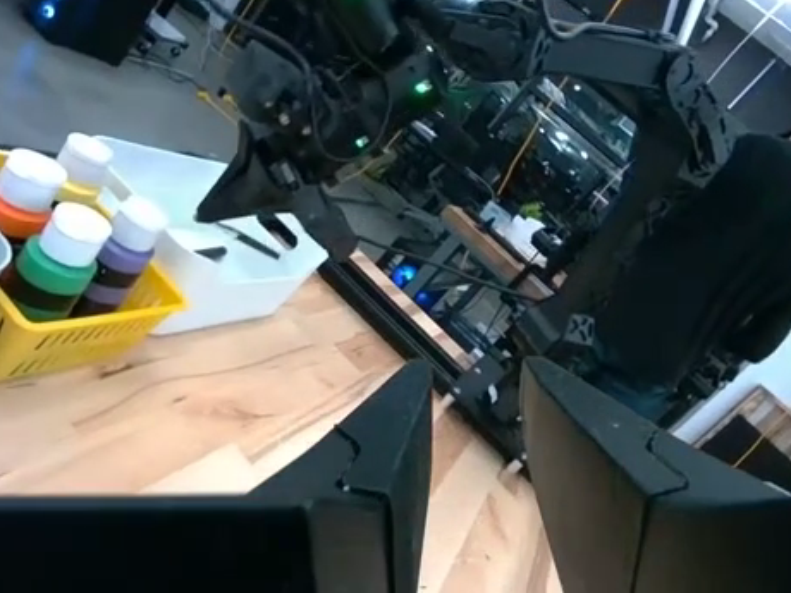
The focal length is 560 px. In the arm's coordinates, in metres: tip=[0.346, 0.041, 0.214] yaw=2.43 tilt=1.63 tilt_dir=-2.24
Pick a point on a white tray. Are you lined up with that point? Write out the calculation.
White tray: at (236, 289)
Where the gripper would land if lowered vertically: below the picture
Gap right in the picture ≈ -0.079 m
Gap up in the picture ≈ 0.320 m
Picture right, in the arm's axes = (cos(yaw), sin(yaw)) = (cos(2.43), sin(2.43)) = (-0.757, 0.653)
Picture up, in the arm's axes = (-sin(yaw), cos(yaw)) = (-0.653, -0.757)
Move = gap right · picture right + gap up · picture up = -0.079 · (-0.757, 0.653) + 0.320 · (-0.653, -0.757) = (-0.149, -0.294) m
Goal = tip + move = (0.346, 0.041) + (-0.149, -0.294) = (0.197, -0.253) m
Distance to move = √((-0.149)² + (-0.294)²) = 0.330 m
Lined up (within 0.02 m)? 0.330 ≥ 0.02, so no
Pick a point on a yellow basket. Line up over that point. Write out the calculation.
Yellow basket: at (11, 346)
Where the gripper would land if lowered vertically: below the picture
Gap right in the picture ≈ -0.134 m
Gap up in the picture ≈ 0.157 m
Picture right, in the arm's axes = (cos(yaw), sin(yaw)) = (cos(2.43), sin(2.43)) = (-0.757, 0.653)
Picture up, in the arm's axes = (-sin(yaw), cos(yaw)) = (-0.653, -0.757)
Move = gap right · picture right + gap up · picture up = -0.134 · (-0.757, 0.653) + 0.157 · (-0.653, -0.757) = (-0.001, -0.206) m
Goal = tip + move = (0.346, 0.041) + (-0.001, -0.206) = (0.345, -0.165) m
Distance to move = √((-0.001)² + (-0.206)²) = 0.206 m
Lined up before moving (within 0.02 m)? 0.206 ≥ 0.02, so no
